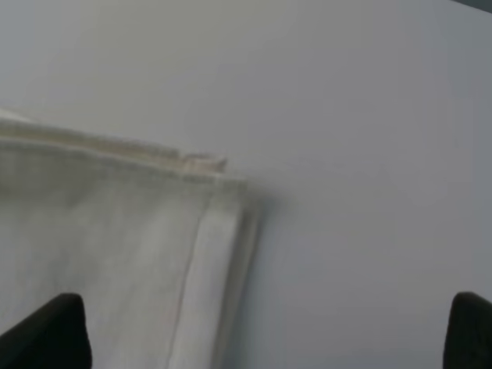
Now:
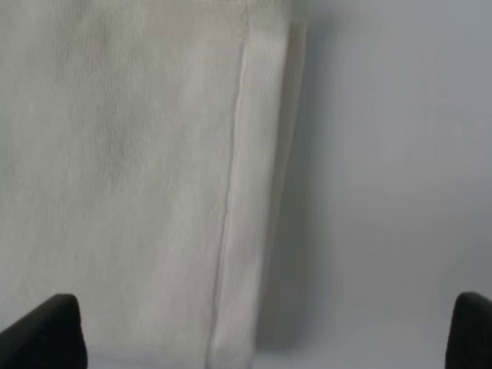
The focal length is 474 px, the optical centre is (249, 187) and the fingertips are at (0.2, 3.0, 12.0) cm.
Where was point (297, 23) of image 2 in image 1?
[249, 208]
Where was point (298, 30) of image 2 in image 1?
[250, 215]
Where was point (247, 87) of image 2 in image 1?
[200, 255]
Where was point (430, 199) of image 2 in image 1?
out of view
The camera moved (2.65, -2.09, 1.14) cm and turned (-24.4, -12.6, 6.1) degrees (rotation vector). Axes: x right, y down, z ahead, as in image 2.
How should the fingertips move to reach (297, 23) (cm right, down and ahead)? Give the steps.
Same point in image 1: (249, 208)
Lens distortion: small
Without the rotation = (249, 208) rotated by (24.4, 12.6, -6.1) degrees = (351, -12)
Parallax in x = 351 - 297 = 54 px
Pixels from centre = 351 - 249 = 102 px
Depth = (focal length × move right - pixels from centre × move ahead) / parallax = (474 × 2.65 - 102 × 1.14) / 54 = (1256.1 - 116.28) / 54 = 1139.82 / 54 = 21.1 cm
Right of the camera = (x - centre x) × depth / focal length = (297 - 249) × 21.1 / 474 = 2.1 cm
Down from the camera = (y - centre y) × depth / focal length = (23 - 187) × 21.1 / 474 = -7.3 cm
From the fingertips = (right, down, depth) - fingertips = (2.1, -7.3, 21.1) - (0.2, 3.0, 12.0) = (1.9, -10.3, 9.1) cm
Between the fingers? no
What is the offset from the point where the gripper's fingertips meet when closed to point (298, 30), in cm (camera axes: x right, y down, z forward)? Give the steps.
Same point in image 1: (250, 215)
Lens distortion: small
Without the rotation = (250, 215) rotated by (24.4, 12.6, -6.1) degrees = (353, -4)
Parallax in x = 353 - 298 = 55 px
Pixels from centre = 353 - 249 = 104 px
Depth = (focal length × move right - pixels from centre × move ahead) / parallax = (474 × 2.65 - 104 × 1.14) / 55 = (1256.1 - 118.56) / 55 = 1137.54 / 55 = 20.7 cm
Right of the camera = (x - centre x) × depth / focal length = (298 - 249) × 20.7 / 474 = 2.1 cm
Down from the camera = (y - centre y) × depth / focal length = (30 - 187) × 20.7 / 474 = -6.9 cm
From the fingertips = (right, down, depth) - fingertips = (2.1, -6.9, 20.7) - (0.2, 3.0, 12.0) = (1.9, -9.9, 8.7) cm
Between the fingers? no
